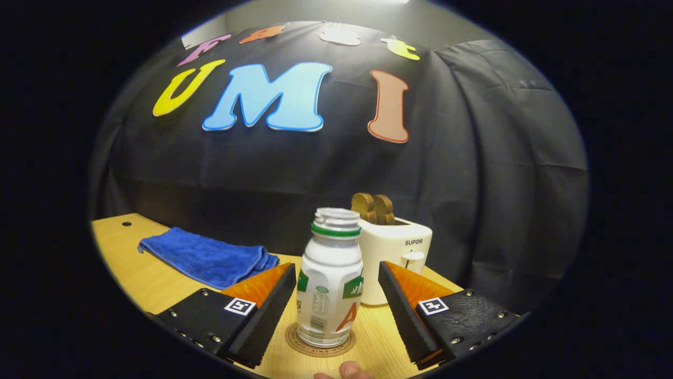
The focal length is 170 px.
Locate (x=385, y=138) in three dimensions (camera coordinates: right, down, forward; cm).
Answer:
(14.0, -18.3, 45.6)

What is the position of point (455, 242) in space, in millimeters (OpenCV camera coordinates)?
(405, 193, 455)

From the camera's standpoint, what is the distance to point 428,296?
7.4cm

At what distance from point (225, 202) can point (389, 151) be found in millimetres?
479

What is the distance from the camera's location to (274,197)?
0.394 metres

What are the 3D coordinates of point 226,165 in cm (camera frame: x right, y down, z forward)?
(-28.4, -8.2, 35.6)

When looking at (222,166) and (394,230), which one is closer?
(394,230)

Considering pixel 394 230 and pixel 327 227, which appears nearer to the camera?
pixel 327 227

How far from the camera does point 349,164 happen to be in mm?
433

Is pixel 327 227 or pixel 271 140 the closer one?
pixel 327 227

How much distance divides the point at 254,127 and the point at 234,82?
219 mm

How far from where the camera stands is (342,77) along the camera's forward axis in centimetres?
41.2

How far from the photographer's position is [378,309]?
0.219m

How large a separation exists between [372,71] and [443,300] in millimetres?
668

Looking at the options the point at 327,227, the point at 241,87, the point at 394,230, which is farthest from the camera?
the point at 241,87

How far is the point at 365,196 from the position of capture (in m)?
0.293

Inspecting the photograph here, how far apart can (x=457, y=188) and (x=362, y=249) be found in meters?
0.445

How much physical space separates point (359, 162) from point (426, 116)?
0.343 metres

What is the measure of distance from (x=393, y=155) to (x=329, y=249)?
41.6 cm

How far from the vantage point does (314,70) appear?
0.388 metres

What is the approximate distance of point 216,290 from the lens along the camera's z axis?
0.623ft

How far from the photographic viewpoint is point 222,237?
14.67 inches

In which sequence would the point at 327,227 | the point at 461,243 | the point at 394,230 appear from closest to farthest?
1. the point at 327,227
2. the point at 394,230
3. the point at 461,243
